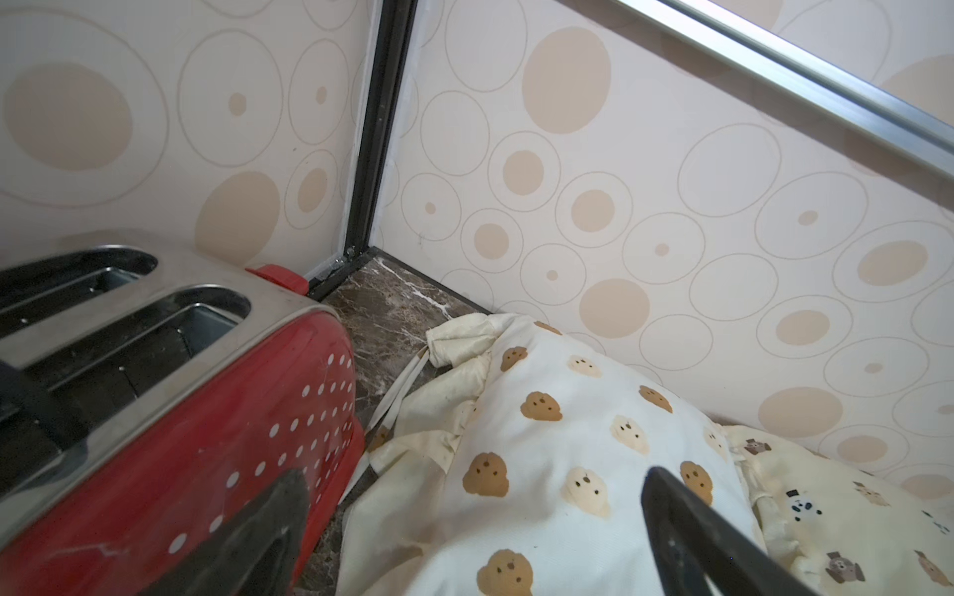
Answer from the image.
Gripper needs to face the tan blob at (91,114). What's the shift across and up/down? Use cm. Round it. Just the number. Count right and up as positive. [-23, 9]
How far is the tan blob at (91,114) from me, looking through this camera? Use cm. Round it. Just the number. 20
How far would my fingertips travel in a straight line to get to the red toaster at (184,435)? Use cm. Round it. Just the number. 11
